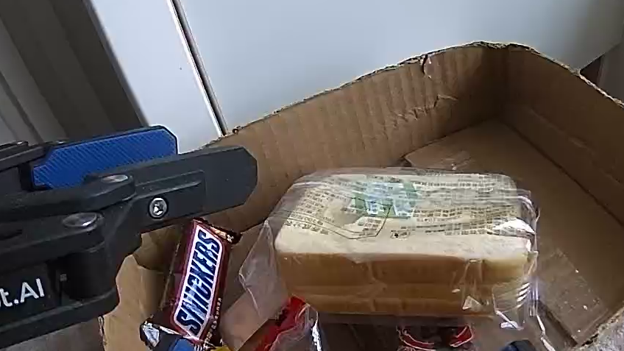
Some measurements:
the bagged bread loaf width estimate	0.105 meters
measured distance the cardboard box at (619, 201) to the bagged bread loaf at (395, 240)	0.147 meters
